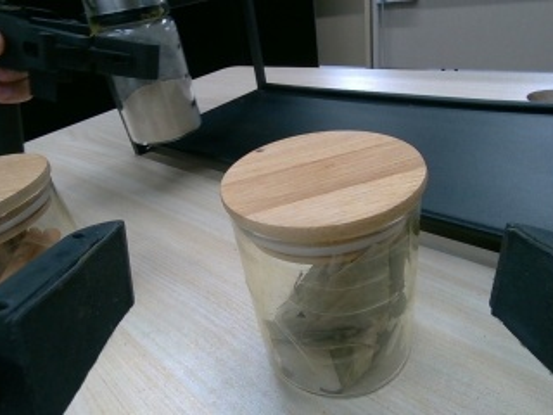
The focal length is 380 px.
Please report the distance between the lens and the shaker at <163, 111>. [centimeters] Looks like 29.1 centimeters.
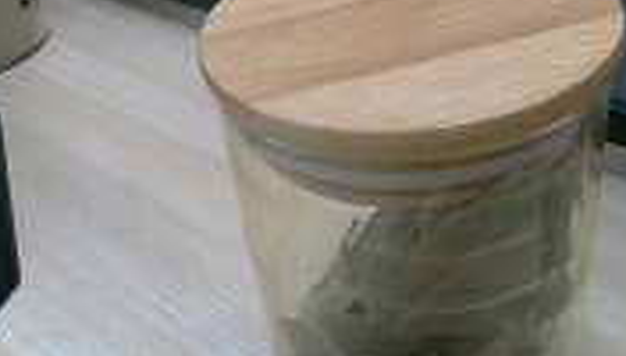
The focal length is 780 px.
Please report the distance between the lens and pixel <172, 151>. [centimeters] Looks like 25.3 centimeters.
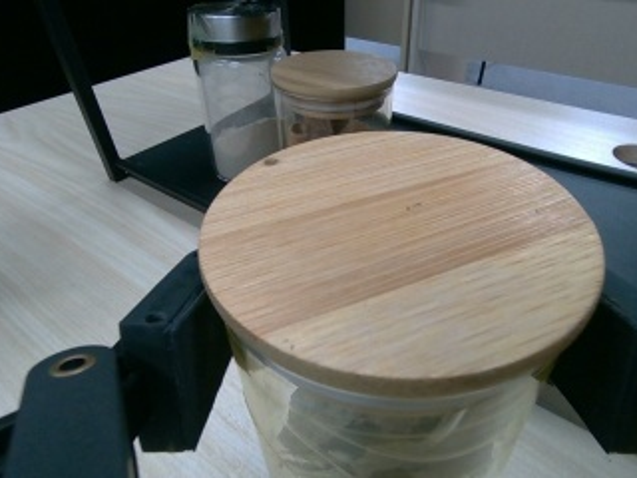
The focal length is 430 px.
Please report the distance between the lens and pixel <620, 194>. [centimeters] Looks like 32.8 centimeters.
